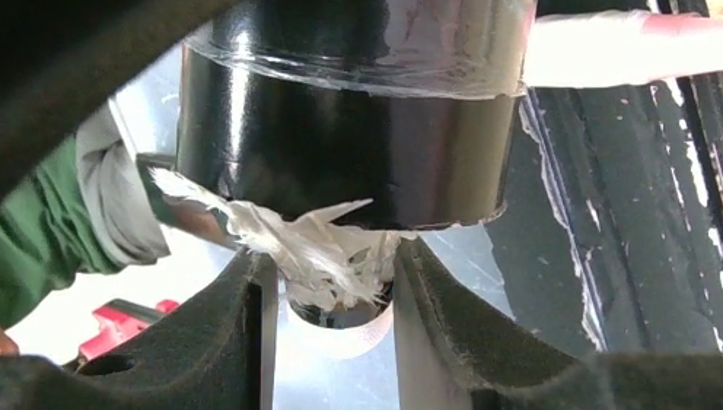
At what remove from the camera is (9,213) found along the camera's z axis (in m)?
1.00

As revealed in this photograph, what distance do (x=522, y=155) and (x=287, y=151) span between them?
210 millimetres

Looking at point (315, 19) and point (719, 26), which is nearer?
point (315, 19)

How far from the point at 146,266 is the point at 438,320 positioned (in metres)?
1.00

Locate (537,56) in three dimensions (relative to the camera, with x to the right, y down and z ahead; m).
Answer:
(0.064, -0.055, 0.232)

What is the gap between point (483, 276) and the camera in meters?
0.34

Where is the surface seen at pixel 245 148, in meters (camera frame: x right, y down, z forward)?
(-0.019, -0.009, 0.102)

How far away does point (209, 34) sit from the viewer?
10.1cm

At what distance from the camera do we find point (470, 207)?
0.353 feet

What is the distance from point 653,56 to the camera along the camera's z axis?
20.0cm

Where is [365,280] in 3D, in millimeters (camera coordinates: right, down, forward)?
(1, 14, 122)

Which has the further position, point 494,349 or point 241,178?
point 241,178

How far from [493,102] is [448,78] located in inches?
0.44

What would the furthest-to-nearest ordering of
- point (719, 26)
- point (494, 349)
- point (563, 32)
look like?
point (563, 32) → point (719, 26) → point (494, 349)

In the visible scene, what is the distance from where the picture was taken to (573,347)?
0.32 m

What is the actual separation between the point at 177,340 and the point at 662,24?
0.18 metres

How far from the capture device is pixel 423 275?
0.361ft

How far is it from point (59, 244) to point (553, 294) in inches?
37.80

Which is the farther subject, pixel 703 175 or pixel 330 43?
pixel 703 175

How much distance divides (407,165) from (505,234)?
23.1cm

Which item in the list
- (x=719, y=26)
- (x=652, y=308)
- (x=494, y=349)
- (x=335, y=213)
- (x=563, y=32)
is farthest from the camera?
(x=652, y=308)

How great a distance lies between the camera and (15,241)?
1024mm

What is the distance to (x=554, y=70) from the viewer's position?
22.9 centimetres
